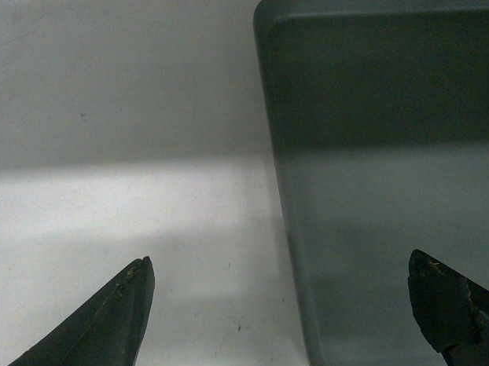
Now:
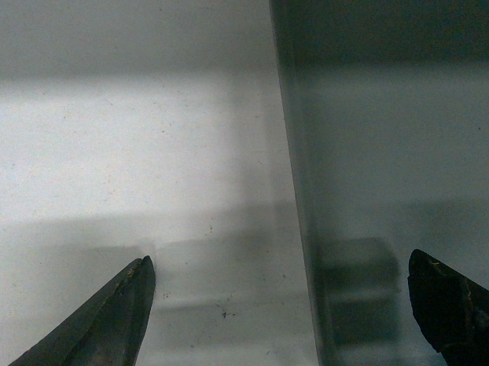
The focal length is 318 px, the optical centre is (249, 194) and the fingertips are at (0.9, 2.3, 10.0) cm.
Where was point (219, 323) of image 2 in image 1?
[235, 335]
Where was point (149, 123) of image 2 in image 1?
[186, 191]
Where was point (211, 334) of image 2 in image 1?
[230, 343]
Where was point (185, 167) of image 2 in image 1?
[210, 222]
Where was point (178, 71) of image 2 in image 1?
[205, 156]
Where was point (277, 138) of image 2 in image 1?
[275, 200]
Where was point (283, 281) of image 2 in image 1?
[283, 303]
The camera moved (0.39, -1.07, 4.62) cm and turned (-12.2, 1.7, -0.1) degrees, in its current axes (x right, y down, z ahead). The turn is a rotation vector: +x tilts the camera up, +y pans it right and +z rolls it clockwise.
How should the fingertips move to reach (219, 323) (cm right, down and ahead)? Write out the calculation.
Same point in image 1: (235, 335)
Lens distortion: small
Without the rotation = (235, 335) rotated by (12.2, -1.7, 0.1) degrees = (227, 260)
Parallax in y = 260 - 323 = -63 px
Pixels from centre = 260 - 194 = 66 px
Depth = (focal length · move down - pixels from centre · move ahead) / parallax = (318 · (-1.07) - 66 · 4.62) / (-63) = (-340.26 - 304.92) / (-63) = -645.18 / (-63) = 10.2 cm
Right of the camera = (x - centre x) · depth / focal length = (219 - 249) · 10.2 / 318 = -1.0 cm
Down from the camera = (y - centre y) · depth / focal length = (323 - 194) · 10.2 / 318 = 4.1 cm
From the fingertips = (right, down, depth) - fingertips = (-1.0, 4.1, 10.2) - (0.9, 2.3, 10.0) = (-1.9, 1.8, 0.2) cm
If I closed now, would that point be between the fingertips? maybe
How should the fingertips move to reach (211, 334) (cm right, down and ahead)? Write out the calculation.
Same point in image 1: (230, 343)
Lens distortion: small
Without the rotation = (230, 343) rotated by (12.2, -1.7, 0.1) degrees = (222, 267)
Parallax in y = 267 - 334 = -67 px
Pixels from centre = 267 - 194 = 73 px
Depth = (focal length · move down - pixels from centre · move ahead) / parallax = (318 · (-1.07) - 73 · 4.62) / (-67) = (-340.26 - 337.26) / (-67) = -677.52 / (-67) = 10.1 cm
Right of the camera = (x - centre x) · depth / focal length = (211 - 249) · 10.1 / 318 = -1.2 cm
Down from the camera = (y - centre y) · depth / focal length = (334 - 194) · 10.1 / 318 = 4.4 cm
From the fingertips = (right, down, depth) - fingertips = (-1.2, 4.4, 10.1) - (0.9, 2.3, 10.0) = (-2.1, 2.1, 0.1) cm
If I closed now, would that point be between the fingertips? no
